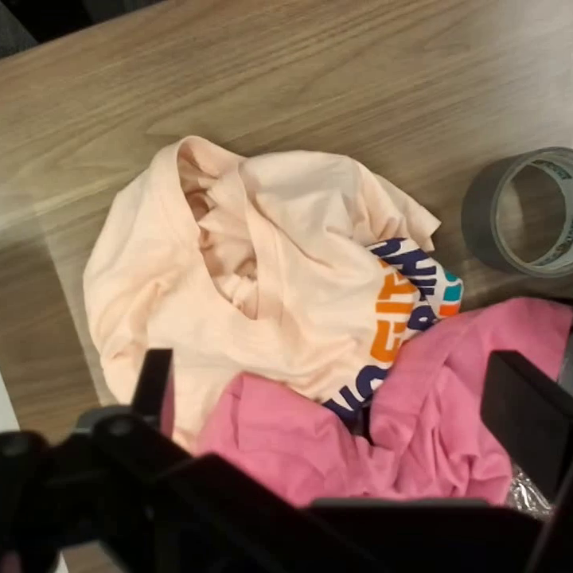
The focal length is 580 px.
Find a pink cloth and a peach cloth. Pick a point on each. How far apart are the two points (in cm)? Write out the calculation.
Pink cloth: pixel (436, 456), depth ≈ 36.8 cm
Peach cloth: pixel (235, 275), depth ≈ 39.6 cm
Gap in the image plane ≈ 17.0 cm
Depth gap = 39.6 − 36.8 = 2.8 cm
Distance = √(gap in the image plane² + depth gap²) = √(17.0² + 2.8²) = 17.2 cm
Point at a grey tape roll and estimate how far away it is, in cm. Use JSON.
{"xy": [571, 168], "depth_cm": 39.6}
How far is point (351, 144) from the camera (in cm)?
43.5
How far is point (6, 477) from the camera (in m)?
0.099
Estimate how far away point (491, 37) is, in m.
0.425
